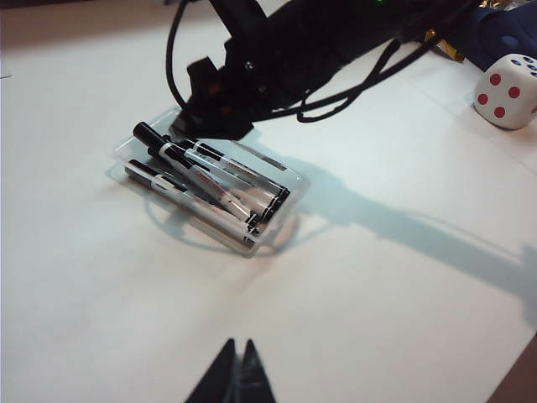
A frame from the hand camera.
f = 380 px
Looking at this frame, how far are the fingertips from the marker at x=161, y=182?
(A) 176 millimeters (B) 108 millimeters (C) 461 millimeters (D) 285 millimeters
(D)
